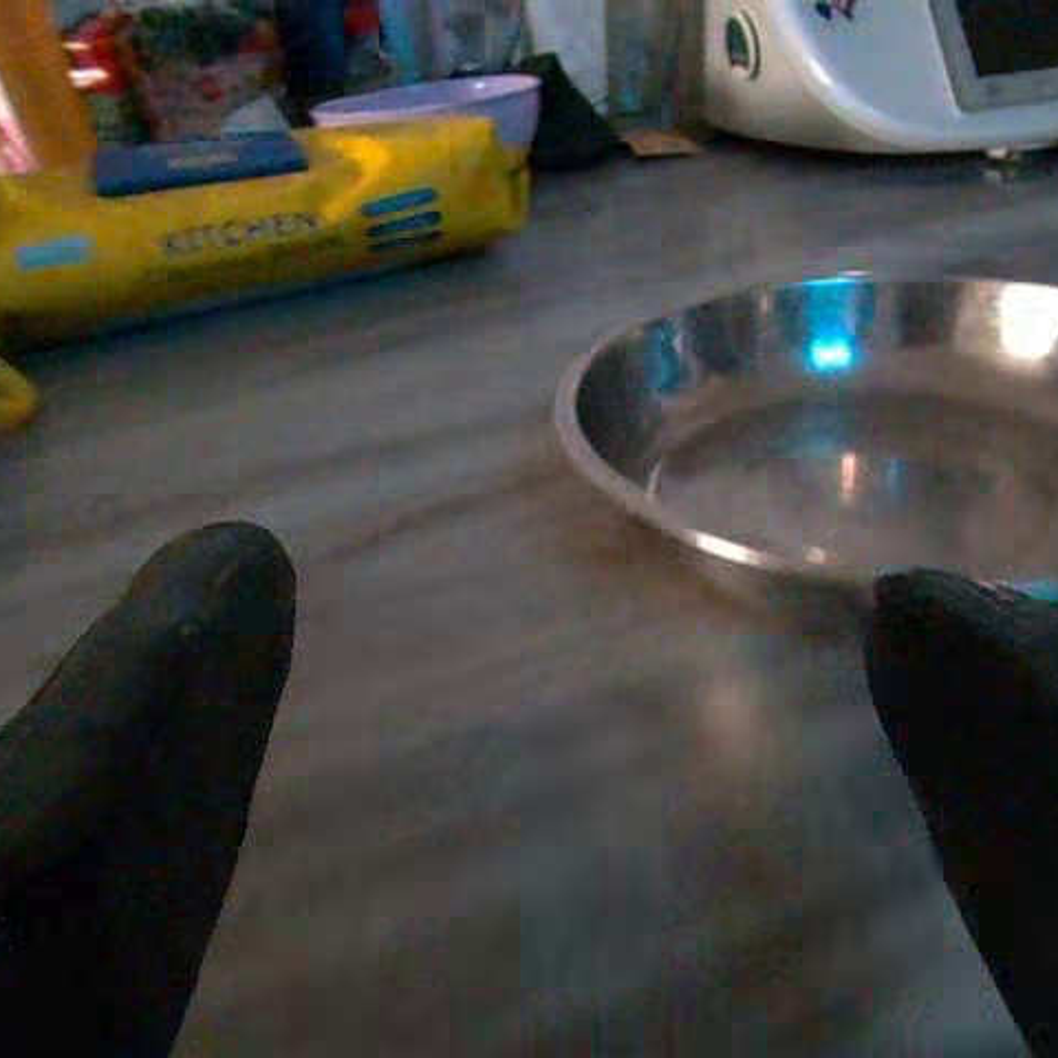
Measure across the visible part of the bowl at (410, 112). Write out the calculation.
True size ≈ 13.5 cm
Edge pixels: (311, 112), (538, 112)
Size in the image = 538 − 311 = 227 px
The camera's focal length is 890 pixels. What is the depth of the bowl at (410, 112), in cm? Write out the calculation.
Depth = focal length × true size / size in the image = 890 × 13.5 / 227 = 52.9 cm
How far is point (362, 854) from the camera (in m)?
0.140
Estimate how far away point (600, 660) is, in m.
0.172
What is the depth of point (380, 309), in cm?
36.9
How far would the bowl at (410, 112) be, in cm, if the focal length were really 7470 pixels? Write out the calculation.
Depth = focal length × true size / size in the image = 7470 × 13.5 / 227 = 444.3 cm
